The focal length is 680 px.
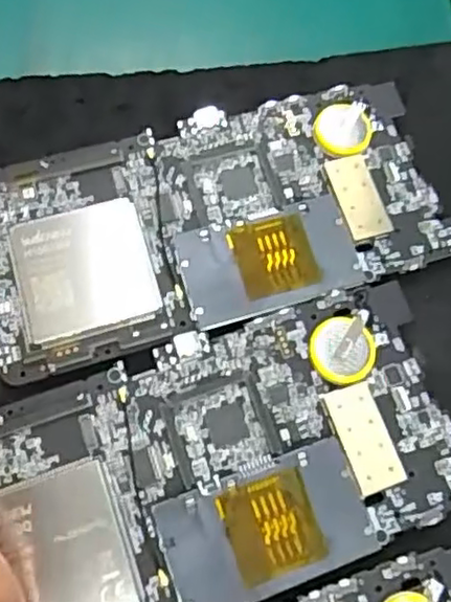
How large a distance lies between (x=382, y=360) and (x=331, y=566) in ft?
0.20

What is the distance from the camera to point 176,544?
19.6cm

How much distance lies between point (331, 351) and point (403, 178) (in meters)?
0.07

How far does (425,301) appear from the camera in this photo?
0.23 meters

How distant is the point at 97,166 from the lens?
0.23 m

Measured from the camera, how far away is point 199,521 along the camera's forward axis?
19.7cm

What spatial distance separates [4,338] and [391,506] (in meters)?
0.13

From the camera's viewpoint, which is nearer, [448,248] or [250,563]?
[250,563]

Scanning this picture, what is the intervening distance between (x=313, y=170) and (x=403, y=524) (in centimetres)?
11.5

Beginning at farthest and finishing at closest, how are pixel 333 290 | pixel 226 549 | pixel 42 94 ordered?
1. pixel 42 94
2. pixel 333 290
3. pixel 226 549

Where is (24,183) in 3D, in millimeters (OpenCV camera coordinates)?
(-67, -39, 224)

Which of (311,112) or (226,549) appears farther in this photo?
(311,112)

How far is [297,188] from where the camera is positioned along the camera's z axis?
0.23 meters

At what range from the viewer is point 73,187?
0.23 meters

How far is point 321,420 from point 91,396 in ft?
0.23

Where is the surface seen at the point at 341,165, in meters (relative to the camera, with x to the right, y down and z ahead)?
(0.040, -0.046, 0.232)

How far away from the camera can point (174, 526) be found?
0.20 metres

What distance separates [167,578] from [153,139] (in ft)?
0.45

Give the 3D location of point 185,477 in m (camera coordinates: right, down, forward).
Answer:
(-0.012, 0.051, 0.204)

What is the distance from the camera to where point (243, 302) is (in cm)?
21.6

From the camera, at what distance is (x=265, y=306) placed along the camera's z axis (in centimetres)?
21.7

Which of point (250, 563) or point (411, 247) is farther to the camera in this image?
point (411, 247)

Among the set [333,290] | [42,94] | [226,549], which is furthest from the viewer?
[42,94]
